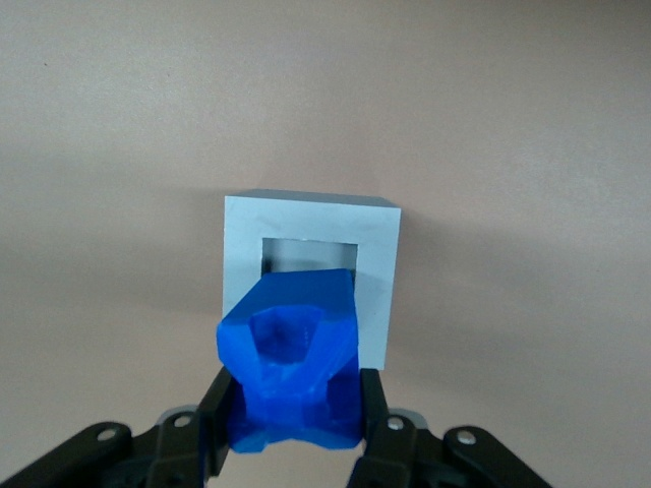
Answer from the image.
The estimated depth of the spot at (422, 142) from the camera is twenty-seven centimetres.
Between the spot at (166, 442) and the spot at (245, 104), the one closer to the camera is the spot at (166, 442).
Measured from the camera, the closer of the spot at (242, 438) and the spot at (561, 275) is the spot at (242, 438).
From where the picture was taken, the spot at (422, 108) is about twenty-seven centimetres away.
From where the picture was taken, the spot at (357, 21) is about twenty-six centimetres away.
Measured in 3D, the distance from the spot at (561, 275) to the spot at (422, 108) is sixteen centimetres.
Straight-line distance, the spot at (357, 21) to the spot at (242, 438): twenty-five centimetres.
